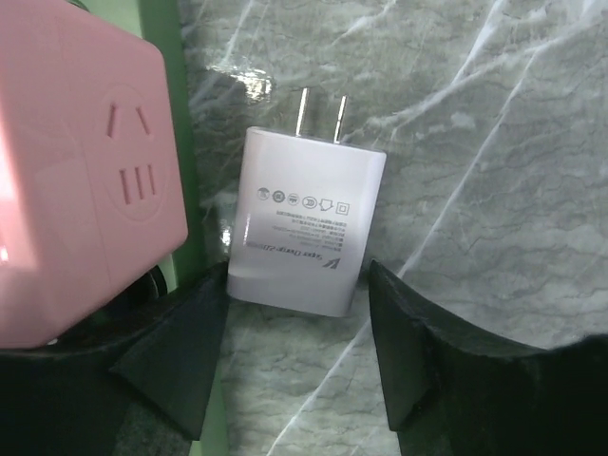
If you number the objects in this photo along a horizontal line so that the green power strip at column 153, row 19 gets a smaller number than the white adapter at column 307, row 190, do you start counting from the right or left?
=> Left.
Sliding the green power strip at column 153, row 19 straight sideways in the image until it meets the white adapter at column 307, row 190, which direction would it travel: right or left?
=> Right.
